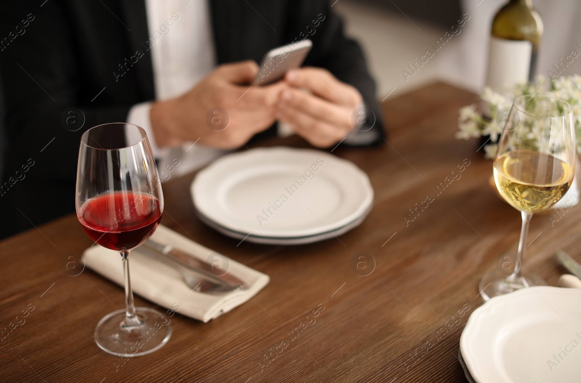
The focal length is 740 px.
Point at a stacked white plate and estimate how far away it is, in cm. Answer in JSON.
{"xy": [281, 195], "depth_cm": 97.9}
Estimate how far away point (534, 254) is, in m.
0.876
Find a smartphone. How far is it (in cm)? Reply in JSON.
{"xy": [281, 62], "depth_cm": 100.6}
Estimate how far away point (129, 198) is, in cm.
69.9
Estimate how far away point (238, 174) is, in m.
1.030
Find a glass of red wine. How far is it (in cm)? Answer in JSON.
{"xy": [121, 224], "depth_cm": 70.6}
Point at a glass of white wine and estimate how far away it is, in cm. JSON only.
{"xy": [532, 173], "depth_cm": 75.5}
